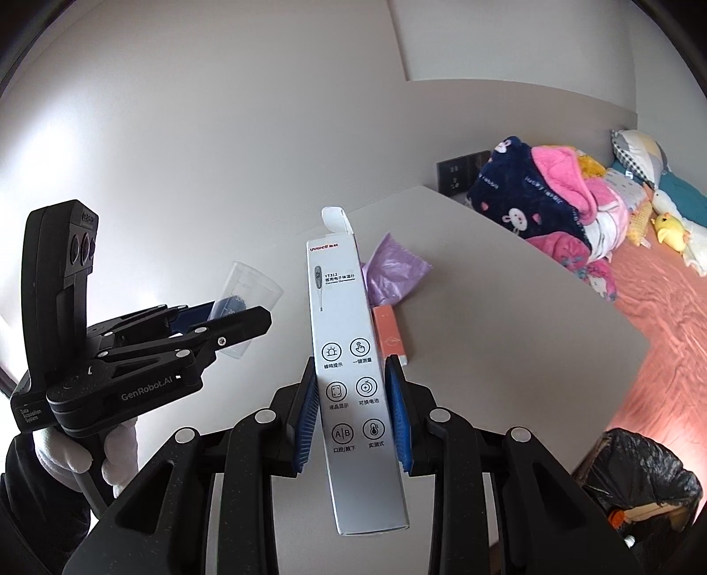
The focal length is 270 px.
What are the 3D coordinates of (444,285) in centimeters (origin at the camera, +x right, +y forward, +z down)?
(10.7, 30.9, -1.5)

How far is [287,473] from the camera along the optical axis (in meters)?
0.065

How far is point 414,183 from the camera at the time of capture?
502mm

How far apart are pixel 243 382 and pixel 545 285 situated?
370 mm

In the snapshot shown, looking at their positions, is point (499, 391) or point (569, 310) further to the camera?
point (569, 310)

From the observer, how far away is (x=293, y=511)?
170mm

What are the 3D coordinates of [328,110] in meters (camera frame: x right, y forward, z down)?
(-0.039, 0.352, -0.293)

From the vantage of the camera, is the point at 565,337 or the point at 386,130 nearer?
the point at 565,337

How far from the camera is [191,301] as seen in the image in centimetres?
40.4

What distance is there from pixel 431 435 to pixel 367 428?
0.027m

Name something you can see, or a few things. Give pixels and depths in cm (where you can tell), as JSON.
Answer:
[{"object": "cup", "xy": [248, 292], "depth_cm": 18.3}, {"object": "long white thermometer box", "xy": [354, 376], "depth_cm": 10.1}, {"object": "orange sheet", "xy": [663, 310]}, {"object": "small orange box", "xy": [391, 332], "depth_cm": 25.7}, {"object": "black bag", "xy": [645, 482]}, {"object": "dark wall socket panel", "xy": [460, 173], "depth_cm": 52.1}]

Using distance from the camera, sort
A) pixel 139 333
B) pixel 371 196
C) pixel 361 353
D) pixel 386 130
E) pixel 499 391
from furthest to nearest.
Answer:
pixel 371 196
pixel 386 130
pixel 499 391
pixel 139 333
pixel 361 353

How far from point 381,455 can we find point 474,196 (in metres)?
0.572

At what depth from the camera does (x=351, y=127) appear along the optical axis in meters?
0.384

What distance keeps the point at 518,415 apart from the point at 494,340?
0.267ft

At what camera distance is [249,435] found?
0.067m

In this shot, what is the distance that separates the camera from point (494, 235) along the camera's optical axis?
1.156ft

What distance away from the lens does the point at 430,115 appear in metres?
0.419
